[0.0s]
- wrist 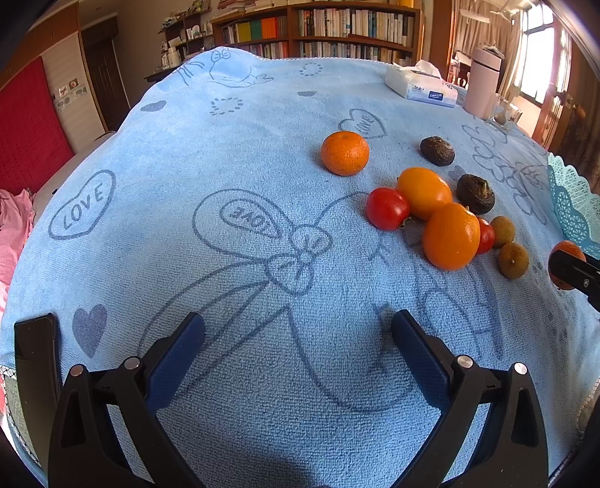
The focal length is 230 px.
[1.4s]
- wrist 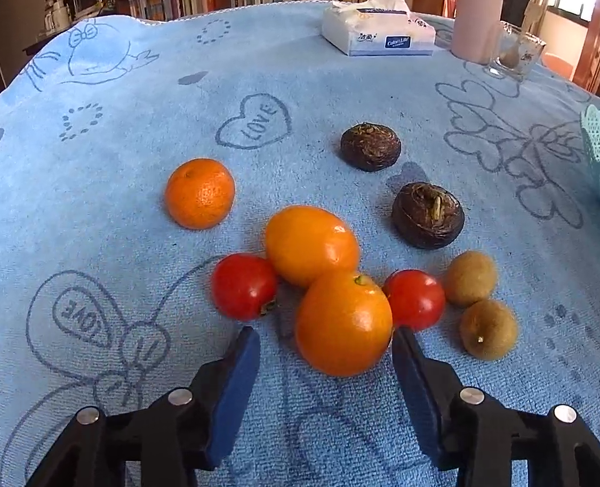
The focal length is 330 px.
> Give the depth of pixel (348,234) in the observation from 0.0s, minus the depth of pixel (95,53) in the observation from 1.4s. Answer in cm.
-16.7 centimetres
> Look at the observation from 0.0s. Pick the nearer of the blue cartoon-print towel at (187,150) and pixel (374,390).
pixel (374,390)
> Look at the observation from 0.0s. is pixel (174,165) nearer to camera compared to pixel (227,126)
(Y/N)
Y
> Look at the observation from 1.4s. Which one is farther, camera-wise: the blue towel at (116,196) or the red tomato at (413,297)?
the blue towel
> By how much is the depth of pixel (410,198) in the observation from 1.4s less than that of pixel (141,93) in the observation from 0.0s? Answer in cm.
220.2 centimetres
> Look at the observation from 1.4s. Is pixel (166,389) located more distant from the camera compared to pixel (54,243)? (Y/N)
N
